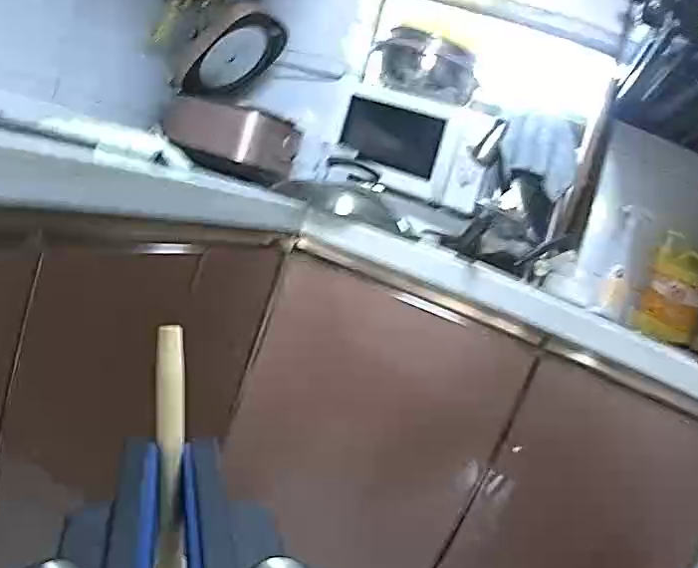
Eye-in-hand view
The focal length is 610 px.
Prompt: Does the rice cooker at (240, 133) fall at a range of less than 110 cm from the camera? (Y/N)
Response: N

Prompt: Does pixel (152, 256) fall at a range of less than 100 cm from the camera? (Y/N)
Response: Y

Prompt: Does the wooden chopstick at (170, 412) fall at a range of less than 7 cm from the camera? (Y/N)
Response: N

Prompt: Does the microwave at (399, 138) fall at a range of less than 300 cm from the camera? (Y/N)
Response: Y

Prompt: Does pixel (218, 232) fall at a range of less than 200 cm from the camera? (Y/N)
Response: Y

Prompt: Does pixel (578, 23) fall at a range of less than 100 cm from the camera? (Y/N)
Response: N

